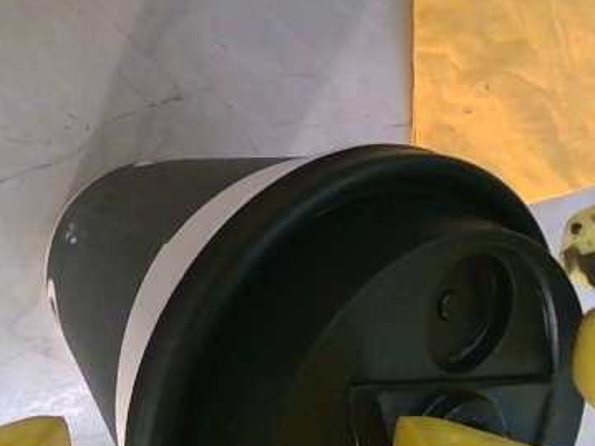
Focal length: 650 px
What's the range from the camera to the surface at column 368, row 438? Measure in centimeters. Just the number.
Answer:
9.5
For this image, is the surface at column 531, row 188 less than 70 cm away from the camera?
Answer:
yes
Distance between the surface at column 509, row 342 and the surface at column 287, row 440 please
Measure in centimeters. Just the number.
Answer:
4.3
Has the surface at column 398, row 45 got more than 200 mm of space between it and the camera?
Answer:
yes
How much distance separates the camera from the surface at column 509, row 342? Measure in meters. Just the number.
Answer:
0.110
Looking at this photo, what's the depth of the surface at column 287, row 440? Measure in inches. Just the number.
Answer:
3.4
